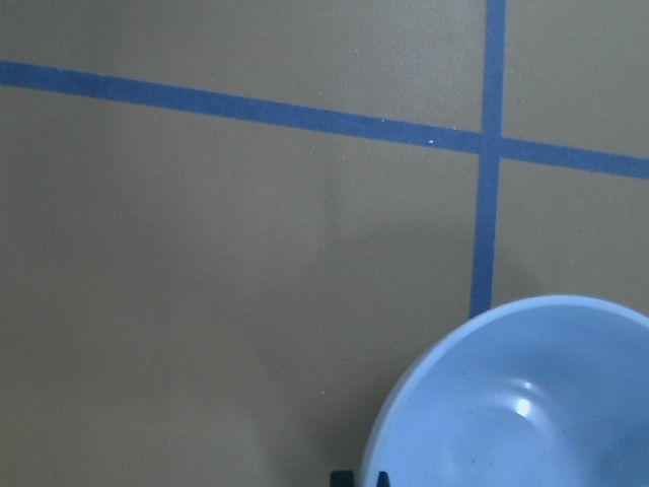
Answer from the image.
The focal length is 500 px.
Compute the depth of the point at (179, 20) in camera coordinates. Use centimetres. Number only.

21.4

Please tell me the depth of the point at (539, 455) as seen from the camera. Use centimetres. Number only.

20.4

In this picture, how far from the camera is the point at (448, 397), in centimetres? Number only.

19.7

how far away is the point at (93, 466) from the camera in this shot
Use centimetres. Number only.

19.3

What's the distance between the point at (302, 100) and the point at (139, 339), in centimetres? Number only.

12.2

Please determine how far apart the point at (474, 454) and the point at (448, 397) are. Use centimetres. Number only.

2.6

